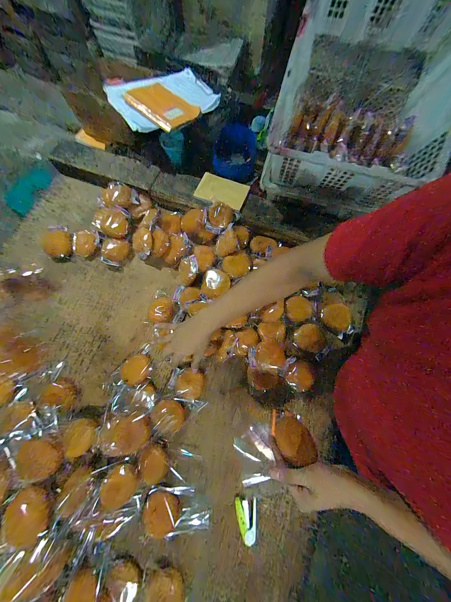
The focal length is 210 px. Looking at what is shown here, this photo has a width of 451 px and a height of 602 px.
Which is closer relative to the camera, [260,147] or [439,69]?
[439,69]

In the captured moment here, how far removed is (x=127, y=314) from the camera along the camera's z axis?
63.8cm

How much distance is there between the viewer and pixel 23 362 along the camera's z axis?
2.010 feet

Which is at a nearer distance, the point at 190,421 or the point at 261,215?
the point at 190,421

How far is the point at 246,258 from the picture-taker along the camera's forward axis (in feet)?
2.125

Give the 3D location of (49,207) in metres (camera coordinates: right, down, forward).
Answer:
(-0.647, -0.343, 0.769)

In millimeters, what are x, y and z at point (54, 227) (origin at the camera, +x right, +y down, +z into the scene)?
(-581, -249, 709)

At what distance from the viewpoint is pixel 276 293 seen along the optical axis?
652 mm

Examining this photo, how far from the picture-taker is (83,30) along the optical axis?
0.726 metres

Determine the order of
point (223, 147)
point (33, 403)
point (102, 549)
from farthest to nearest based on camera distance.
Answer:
point (223, 147) > point (33, 403) > point (102, 549)

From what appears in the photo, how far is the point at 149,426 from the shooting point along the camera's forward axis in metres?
0.532

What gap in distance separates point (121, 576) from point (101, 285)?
703 mm

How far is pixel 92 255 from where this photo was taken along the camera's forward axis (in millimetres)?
696

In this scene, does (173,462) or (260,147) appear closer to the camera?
(173,462)

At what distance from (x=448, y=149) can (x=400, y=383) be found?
0.517 metres

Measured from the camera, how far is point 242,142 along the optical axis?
2.419ft

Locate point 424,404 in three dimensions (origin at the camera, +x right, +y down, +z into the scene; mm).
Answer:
(457, 238, 478)

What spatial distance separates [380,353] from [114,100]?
111.0 cm

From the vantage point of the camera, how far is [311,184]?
55.4 centimetres

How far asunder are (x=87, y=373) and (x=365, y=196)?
0.882m

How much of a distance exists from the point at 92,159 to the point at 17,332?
0.629m

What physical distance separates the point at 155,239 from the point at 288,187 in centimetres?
42.0

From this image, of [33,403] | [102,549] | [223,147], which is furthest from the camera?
[223,147]
